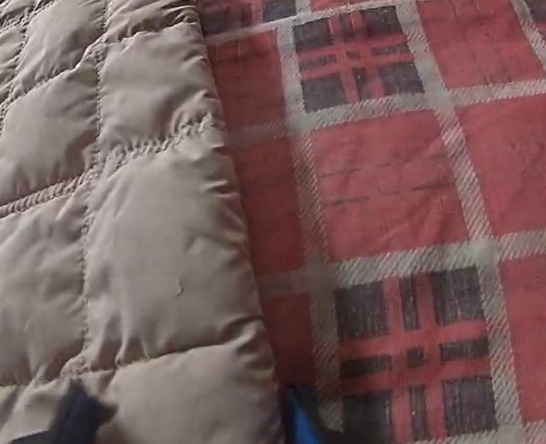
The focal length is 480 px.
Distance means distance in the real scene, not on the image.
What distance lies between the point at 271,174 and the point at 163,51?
62 millimetres

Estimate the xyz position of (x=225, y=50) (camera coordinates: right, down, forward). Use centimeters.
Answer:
(-1.6, -6.5, 17.2)

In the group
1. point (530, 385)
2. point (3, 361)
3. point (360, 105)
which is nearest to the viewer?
point (530, 385)

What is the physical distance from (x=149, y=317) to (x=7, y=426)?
0.06 m

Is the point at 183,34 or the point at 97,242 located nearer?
the point at 97,242

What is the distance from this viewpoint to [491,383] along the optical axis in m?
0.10

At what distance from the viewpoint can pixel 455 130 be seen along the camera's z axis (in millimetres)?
135

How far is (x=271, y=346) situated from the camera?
0.12 metres

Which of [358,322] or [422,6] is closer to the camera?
[358,322]

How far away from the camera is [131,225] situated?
0.417 ft

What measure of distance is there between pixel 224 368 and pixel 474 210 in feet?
0.26

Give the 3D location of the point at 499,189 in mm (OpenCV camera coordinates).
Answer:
(64, -11, 123)

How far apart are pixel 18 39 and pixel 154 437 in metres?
0.20

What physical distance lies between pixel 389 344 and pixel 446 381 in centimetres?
1.7

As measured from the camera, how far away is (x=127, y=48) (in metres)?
0.16

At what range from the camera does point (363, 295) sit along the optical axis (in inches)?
4.66

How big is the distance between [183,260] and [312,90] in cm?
7.4

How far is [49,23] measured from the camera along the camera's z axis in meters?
0.19

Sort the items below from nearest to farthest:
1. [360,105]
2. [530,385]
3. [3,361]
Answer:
[530,385] → [3,361] → [360,105]

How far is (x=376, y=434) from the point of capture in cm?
10.2

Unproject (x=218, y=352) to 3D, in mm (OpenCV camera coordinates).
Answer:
(-12, 30, 105)

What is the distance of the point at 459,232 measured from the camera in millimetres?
120

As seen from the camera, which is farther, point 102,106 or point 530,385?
point 102,106
